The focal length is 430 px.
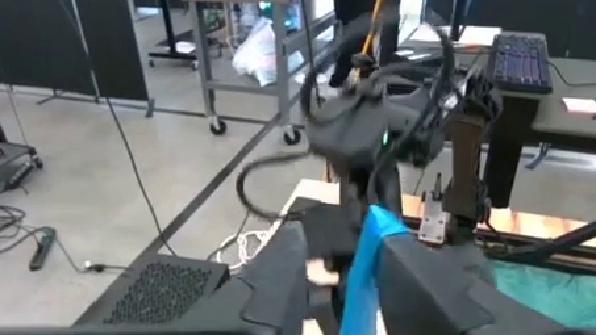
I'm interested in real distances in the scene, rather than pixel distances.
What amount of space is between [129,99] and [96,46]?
0.51 m

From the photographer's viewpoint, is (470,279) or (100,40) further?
(100,40)

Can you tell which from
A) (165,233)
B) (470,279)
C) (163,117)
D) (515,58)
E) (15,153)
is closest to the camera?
(470,279)

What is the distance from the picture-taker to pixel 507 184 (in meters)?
1.11

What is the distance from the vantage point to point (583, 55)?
2.23 m

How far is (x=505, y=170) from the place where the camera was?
108.8 cm

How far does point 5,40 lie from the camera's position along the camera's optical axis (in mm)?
3927

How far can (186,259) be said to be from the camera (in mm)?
1194

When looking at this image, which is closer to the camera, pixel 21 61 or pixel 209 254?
pixel 209 254

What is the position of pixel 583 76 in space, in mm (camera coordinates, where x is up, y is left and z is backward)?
(275, -866, -1261)

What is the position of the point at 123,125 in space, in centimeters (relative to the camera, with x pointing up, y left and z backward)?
(34.7, 144.4, -355.3)

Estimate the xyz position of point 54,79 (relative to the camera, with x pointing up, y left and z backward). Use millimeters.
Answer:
(819, 2261, -4000)

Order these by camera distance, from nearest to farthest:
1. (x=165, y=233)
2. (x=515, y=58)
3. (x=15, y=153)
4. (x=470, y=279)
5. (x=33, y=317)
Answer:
1. (x=470, y=279)
2. (x=515, y=58)
3. (x=33, y=317)
4. (x=165, y=233)
5. (x=15, y=153)

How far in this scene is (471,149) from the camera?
731 mm

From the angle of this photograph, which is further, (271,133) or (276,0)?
(271,133)

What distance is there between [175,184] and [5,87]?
273.1cm

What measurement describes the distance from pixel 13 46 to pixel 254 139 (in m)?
2.56

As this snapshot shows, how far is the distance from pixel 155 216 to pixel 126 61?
1.87 m

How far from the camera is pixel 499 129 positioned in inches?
41.24

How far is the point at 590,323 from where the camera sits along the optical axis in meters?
0.69

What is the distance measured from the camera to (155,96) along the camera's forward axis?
406.1cm

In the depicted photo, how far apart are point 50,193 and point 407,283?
3.06 metres

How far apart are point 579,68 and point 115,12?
3331 millimetres
